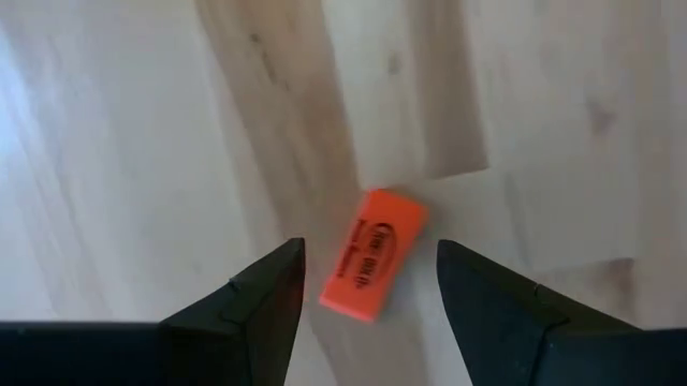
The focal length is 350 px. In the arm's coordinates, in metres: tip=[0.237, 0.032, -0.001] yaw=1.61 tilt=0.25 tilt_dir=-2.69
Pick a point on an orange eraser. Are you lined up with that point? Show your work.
Orange eraser: pixel (374, 255)
Going straight down, the gripper lands at: (378, 248)
Offset right in the picture: about -0.001 m
Offset up in the picture: about -0.002 m
Picture right, in the arm's axes = (cos(yaw), sin(yaw)) = (cos(1.61), sin(1.61)) = (-0.039, 0.999)
Picture up, in the arm's axes = (-sin(yaw), cos(yaw)) = (-0.999, -0.039)
Move = offset right * picture right + offset up * picture up = -0.001 * (-0.039, 0.999) + (-0.002) * (-0.999, -0.039) = (0.002, -0.001) m
Goal = tip + move = (0.237, 0.032) + (0.002, -0.001) = (0.239, 0.031) m
Length of the move = sqrt(0.002^2 + (-0.001)^2) = 0.002 m
Lined up (within 0.02 m)? 0.002 < 0.02, so yes
